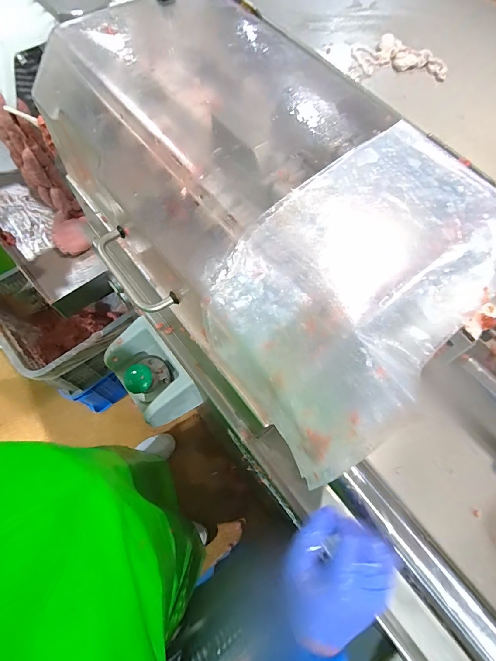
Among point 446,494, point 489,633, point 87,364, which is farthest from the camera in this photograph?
point 87,364

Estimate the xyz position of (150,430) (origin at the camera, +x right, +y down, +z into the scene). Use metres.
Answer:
(-0.376, 0.386, 1.316)

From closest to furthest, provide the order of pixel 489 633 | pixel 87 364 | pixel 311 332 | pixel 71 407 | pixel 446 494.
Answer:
pixel 311 332
pixel 489 633
pixel 446 494
pixel 87 364
pixel 71 407

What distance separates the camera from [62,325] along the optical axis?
1143 millimetres

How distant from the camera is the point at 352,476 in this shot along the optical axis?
0.39 meters

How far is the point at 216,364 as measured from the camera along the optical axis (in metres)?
0.42

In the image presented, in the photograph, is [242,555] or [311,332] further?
[242,555]

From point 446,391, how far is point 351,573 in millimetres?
325

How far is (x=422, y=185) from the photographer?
30.5 cm

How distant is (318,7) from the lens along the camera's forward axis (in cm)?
50.0

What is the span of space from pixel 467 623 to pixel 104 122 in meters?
0.63

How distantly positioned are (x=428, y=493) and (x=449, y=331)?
0.970ft

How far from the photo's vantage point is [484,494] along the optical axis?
1.552ft

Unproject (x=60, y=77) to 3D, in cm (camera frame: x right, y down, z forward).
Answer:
(-21.8, -29.3, 39.5)

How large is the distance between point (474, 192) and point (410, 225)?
0.08m

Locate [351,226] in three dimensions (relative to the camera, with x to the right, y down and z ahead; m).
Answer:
(0.086, -0.086, 0.283)

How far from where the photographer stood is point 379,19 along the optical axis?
50.6 cm

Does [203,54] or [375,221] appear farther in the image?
[203,54]

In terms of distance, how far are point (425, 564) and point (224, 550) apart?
3.297ft

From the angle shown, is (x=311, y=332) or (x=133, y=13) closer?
(x=311, y=332)

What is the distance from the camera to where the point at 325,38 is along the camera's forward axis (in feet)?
1.53

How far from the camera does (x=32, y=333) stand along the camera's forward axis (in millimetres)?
1156

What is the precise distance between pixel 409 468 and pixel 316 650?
0.26 m
